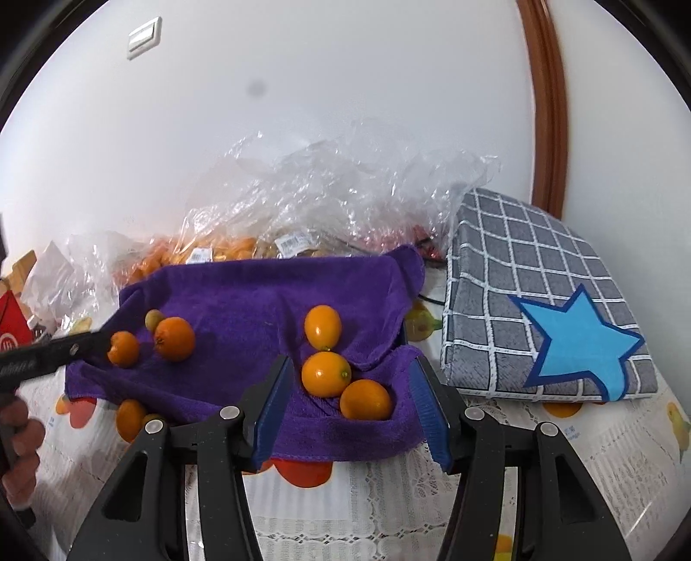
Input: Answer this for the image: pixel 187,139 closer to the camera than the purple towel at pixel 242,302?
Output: No.
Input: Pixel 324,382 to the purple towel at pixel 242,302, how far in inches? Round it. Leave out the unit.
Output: 7
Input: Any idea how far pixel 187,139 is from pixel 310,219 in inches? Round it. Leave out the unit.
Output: 12
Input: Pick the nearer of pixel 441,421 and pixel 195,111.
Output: pixel 441,421
